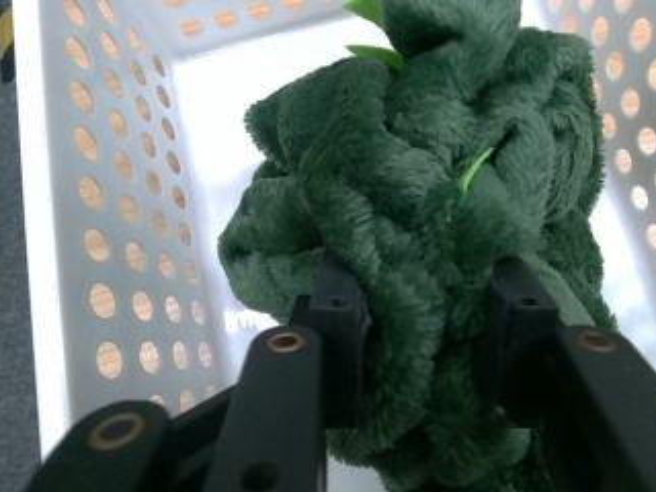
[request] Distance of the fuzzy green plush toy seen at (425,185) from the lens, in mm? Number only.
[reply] 82
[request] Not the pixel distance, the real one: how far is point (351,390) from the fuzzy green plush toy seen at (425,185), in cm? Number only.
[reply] 3.9
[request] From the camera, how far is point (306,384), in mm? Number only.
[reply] 62
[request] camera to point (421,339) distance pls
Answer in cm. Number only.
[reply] 8.0
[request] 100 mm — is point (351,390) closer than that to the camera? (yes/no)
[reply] Yes.
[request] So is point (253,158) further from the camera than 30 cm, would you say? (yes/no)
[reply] No.
